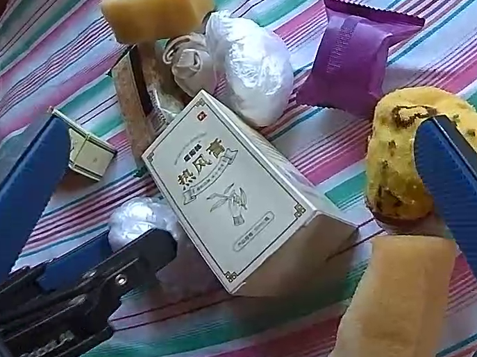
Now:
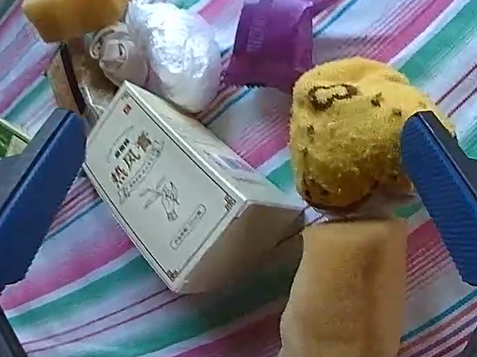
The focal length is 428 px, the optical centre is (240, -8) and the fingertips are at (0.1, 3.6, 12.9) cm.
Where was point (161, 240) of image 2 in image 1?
[223, 242]
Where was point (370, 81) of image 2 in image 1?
[446, 105]
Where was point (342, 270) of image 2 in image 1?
[410, 273]
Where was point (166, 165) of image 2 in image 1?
[237, 172]
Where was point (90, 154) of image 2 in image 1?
[157, 156]
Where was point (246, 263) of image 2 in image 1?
[300, 273]
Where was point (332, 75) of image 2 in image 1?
[412, 97]
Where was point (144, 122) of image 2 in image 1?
[218, 130]
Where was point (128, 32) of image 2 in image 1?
[204, 42]
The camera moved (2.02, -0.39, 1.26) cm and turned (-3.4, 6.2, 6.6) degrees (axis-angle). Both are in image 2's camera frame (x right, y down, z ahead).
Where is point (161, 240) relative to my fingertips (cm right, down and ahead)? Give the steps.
In image 1: (223, 242)
Lens distortion: too large to triangulate
Depth: about 15.3 cm
Right of the camera: about -3.3 cm
Down from the camera: about 10.2 cm
Offset = (right, down, depth) - fingertips = (-3.3, 10.2, 15.3) - (0.1, 3.6, 12.9) = (-3.4, 6.6, 2.4) cm
Between the fingers? no
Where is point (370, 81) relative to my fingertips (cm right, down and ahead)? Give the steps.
In image 1: (446, 105)
Lens distortion: too large to triangulate
Depth: about 13.6 cm
Right of the camera: about 4.3 cm
Down from the camera: about 3.0 cm
Offset = (right, down, depth) - fingertips = (4.3, 3.0, 13.6) - (0.1, 3.6, 12.9) = (4.2, -0.6, 0.7) cm
Between the fingers? maybe
